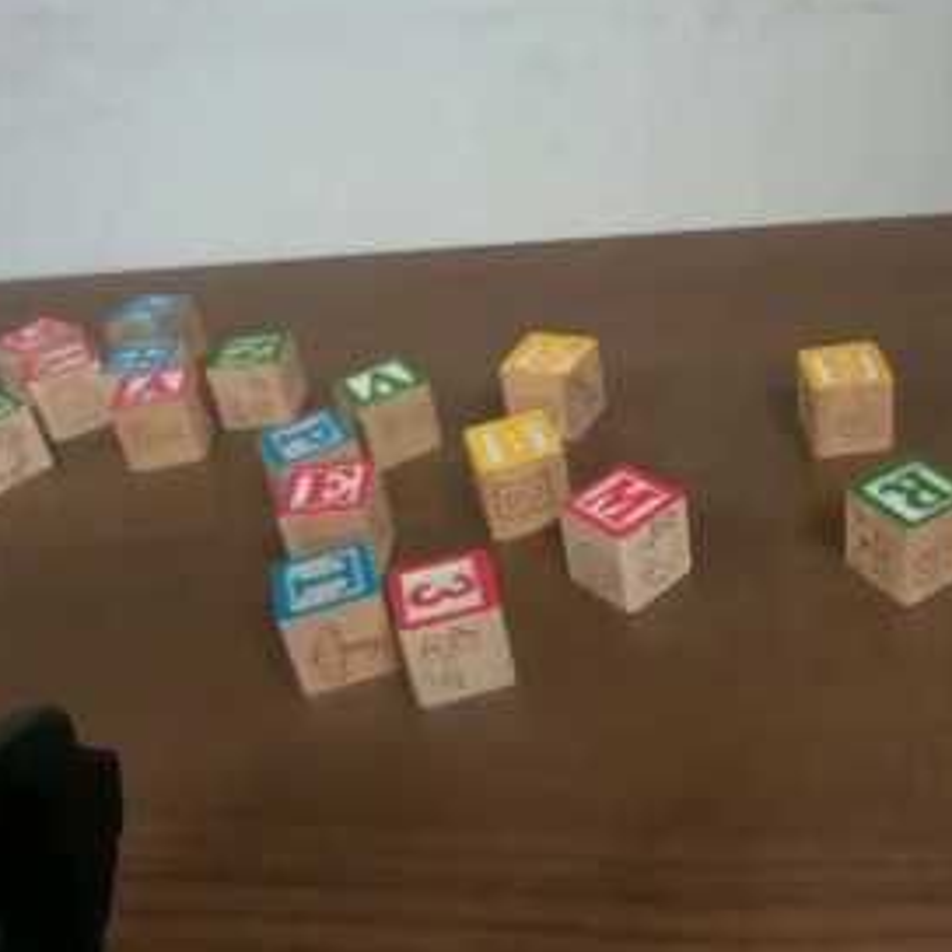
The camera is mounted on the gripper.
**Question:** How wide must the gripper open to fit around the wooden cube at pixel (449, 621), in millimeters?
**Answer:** 30 mm

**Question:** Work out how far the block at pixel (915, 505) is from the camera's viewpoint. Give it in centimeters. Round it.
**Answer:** 35 cm

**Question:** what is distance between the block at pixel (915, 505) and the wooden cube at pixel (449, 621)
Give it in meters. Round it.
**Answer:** 0.14 m

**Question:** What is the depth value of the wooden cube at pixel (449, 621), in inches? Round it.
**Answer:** 13 in

